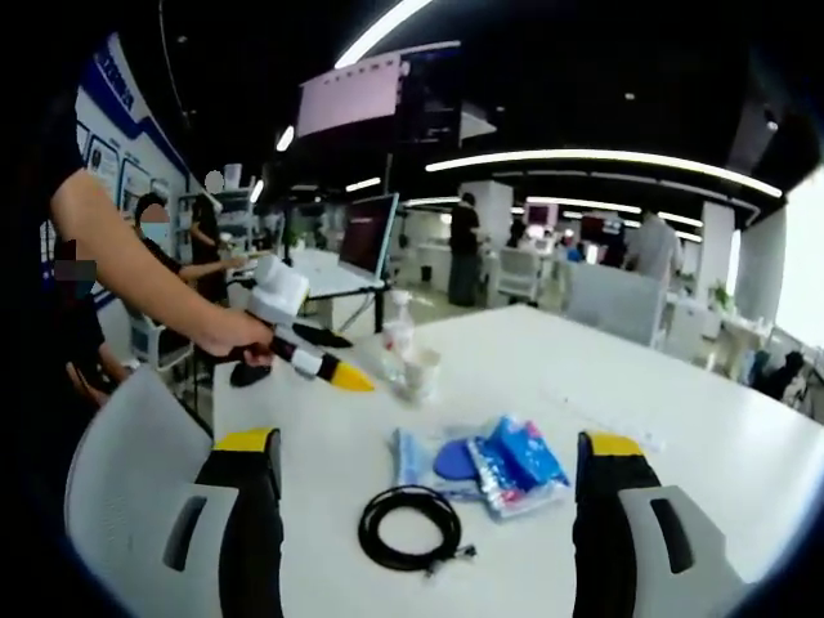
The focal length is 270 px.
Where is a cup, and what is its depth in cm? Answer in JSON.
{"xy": [419, 383], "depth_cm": 45.3}
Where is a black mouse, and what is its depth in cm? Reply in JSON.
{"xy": [245, 376], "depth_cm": 46.1}
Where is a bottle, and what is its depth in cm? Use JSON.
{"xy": [399, 331], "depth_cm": 50.9}
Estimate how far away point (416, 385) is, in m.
0.456
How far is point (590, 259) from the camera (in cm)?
286.3
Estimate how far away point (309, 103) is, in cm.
67.0
